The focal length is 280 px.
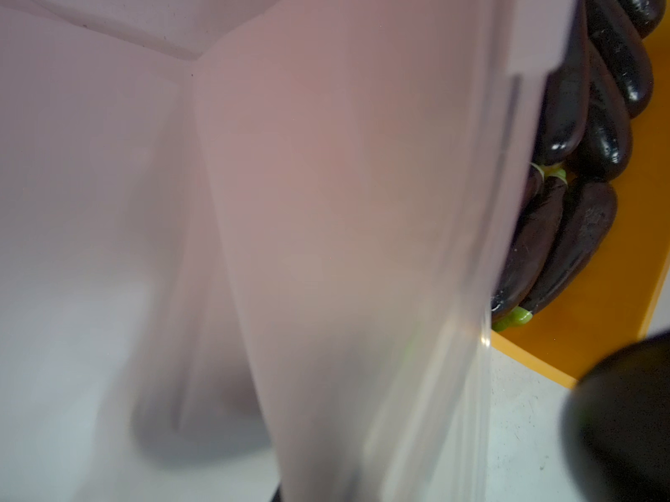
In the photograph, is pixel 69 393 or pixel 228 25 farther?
pixel 228 25

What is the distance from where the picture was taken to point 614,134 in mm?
239

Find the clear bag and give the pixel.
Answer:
[350,260]

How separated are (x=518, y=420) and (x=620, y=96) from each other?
27.9cm

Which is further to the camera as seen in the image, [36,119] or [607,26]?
[607,26]

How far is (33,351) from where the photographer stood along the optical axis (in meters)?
0.114

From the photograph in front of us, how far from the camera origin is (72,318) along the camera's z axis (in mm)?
122

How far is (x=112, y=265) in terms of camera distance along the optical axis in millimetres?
136

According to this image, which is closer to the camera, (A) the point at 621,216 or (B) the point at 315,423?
(B) the point at 315,423

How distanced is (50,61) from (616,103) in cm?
38.8

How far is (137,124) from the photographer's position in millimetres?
148

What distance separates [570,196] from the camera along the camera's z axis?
25.0 centimetres

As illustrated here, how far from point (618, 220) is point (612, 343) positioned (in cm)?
9.9

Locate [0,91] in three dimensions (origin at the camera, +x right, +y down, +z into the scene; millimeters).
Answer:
(-166, -74, 128)

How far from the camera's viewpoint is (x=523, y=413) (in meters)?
0.282

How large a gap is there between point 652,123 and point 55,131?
44.6cm

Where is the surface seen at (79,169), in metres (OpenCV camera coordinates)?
(-0.134, -0.040, 0.138)

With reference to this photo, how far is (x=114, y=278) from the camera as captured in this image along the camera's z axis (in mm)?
135
